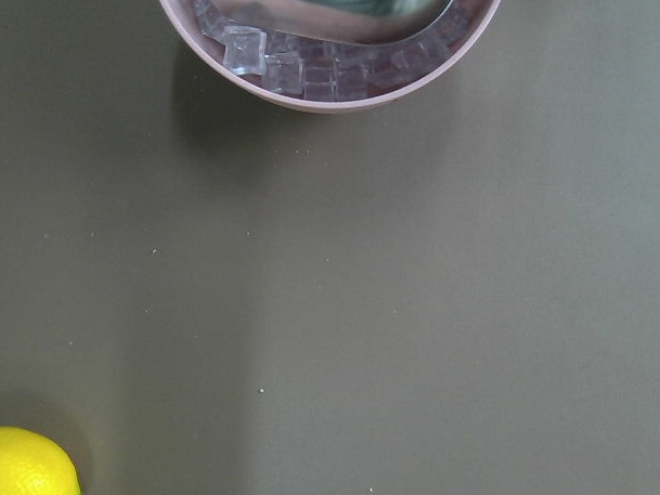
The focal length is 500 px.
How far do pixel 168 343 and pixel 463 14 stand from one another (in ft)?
0.948

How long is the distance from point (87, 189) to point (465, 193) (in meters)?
0.271

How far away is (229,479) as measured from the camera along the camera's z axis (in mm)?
357

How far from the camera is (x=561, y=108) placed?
363 mm

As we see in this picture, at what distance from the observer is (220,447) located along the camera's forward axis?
357 millimetres

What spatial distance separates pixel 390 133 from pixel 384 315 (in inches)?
5.16

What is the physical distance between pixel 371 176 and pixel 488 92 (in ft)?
0.342

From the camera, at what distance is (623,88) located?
1.195ft

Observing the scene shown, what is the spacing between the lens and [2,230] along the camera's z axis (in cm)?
35.5

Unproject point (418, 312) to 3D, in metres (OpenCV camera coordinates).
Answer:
(0.064, 0.047, 0.360)

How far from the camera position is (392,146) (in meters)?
0.360

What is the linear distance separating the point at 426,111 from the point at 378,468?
0.848 feet

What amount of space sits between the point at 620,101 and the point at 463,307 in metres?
0.189

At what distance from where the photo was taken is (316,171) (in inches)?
14.15

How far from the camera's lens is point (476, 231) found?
0.361 metres

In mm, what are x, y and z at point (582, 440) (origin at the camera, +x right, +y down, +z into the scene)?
(181, 139, 362)

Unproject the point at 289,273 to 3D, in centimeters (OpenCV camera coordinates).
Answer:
(-2.9, 1.9, 35.9)

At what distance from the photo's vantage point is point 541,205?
1.190 feet
